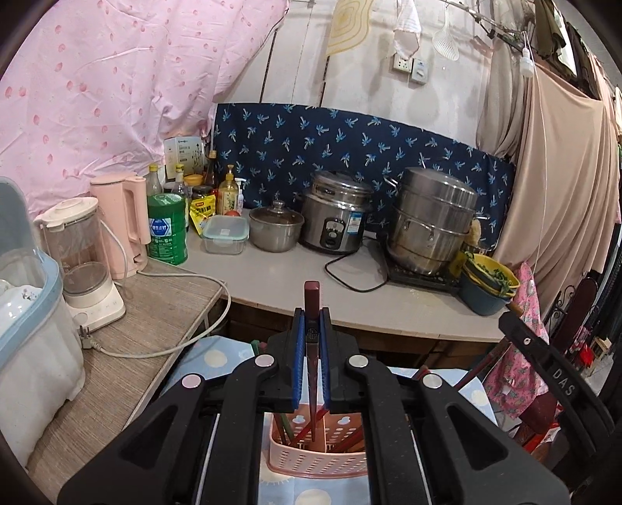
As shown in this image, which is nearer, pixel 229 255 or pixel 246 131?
pixel 229 255

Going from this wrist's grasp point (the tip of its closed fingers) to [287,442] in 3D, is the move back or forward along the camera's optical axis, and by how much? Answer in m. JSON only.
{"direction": "forward", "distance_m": 0.100}

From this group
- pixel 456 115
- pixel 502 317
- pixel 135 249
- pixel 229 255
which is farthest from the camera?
pixel 456 115

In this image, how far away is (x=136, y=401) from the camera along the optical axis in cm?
22.6

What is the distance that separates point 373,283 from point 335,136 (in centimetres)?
60.7

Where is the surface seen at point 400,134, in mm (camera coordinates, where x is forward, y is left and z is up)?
(860, -366, 490)

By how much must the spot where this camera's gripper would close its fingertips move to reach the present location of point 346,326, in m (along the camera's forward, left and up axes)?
(0.416, -0.081, -0.143)

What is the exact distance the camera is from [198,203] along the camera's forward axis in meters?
0.78

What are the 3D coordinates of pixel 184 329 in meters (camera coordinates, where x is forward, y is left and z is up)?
(0.386, 0.238, -0.145)

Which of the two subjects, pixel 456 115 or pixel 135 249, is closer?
pixel 135 249

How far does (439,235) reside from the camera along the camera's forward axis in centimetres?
64.4

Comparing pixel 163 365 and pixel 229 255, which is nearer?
pixel 163 365

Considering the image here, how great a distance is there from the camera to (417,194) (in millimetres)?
653

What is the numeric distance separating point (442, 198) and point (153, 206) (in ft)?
2.57

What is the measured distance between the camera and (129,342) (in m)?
0.31

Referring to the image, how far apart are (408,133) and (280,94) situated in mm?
602

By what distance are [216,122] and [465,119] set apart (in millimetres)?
1209

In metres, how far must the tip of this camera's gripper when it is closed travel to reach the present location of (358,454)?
0.19

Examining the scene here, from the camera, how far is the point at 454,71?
771mm

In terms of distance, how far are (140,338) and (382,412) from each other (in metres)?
0.45

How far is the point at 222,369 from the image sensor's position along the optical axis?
0.40 meters

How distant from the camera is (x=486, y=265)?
2.473 feet

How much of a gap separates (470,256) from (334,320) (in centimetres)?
52.7

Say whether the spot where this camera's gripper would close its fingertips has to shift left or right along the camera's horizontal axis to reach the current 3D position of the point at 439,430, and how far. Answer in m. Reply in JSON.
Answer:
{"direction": "right", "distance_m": 0.032}

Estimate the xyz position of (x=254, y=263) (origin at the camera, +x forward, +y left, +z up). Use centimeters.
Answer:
(70.0, 17.2, -3.4)

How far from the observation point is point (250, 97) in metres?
0.94

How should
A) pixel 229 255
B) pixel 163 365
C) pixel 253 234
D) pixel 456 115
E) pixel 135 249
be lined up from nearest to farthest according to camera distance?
pixel 163 365
pixel 135 249
pixel 229 255
pixel 253 234
pixel 456 115
